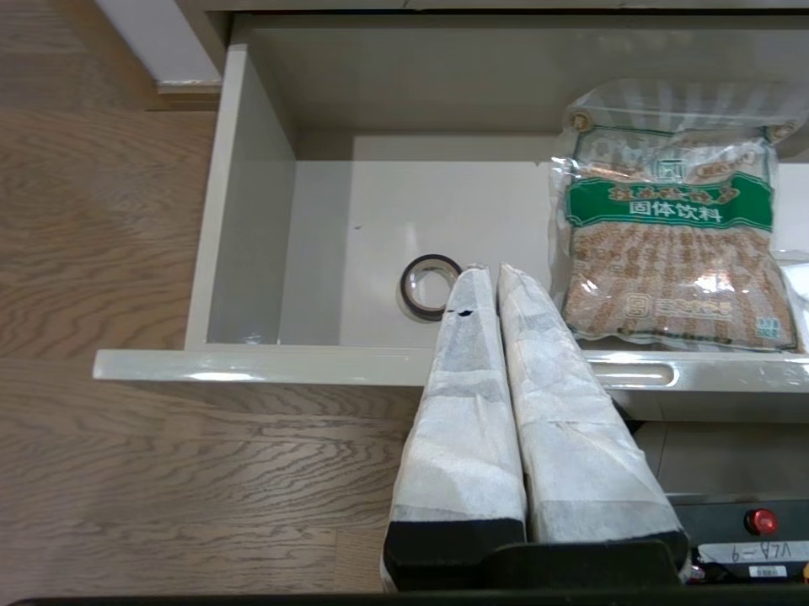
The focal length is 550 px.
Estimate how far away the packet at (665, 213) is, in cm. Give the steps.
True span ~ 20.7 cm
Edge pixels: (553, 209), (773, 218)
Span in pixels = sqrt((773 - 553)**2 + (218 - 209)**2) = 220 px
Depth = focal length * true span / span in pixels = 550 * 20.7 / 220 = 51.8 cm
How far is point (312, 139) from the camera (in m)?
0.614
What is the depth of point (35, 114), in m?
1.126
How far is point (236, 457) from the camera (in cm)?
92.5
